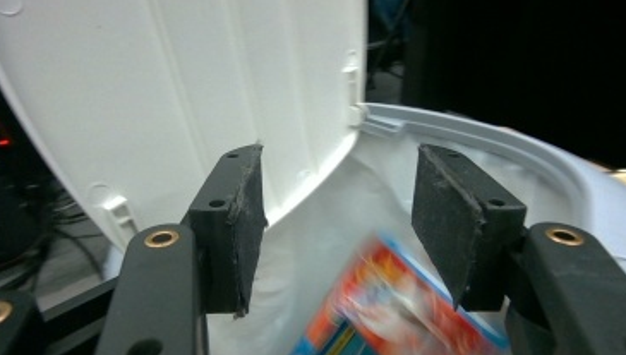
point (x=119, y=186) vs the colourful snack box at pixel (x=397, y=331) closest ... point (x=119, y=186)
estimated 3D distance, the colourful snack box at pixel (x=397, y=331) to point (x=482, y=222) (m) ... 0.12
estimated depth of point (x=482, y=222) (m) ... 0.08
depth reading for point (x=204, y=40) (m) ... 0.14
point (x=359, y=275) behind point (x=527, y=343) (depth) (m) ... 0.12
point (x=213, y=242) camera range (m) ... 0.08
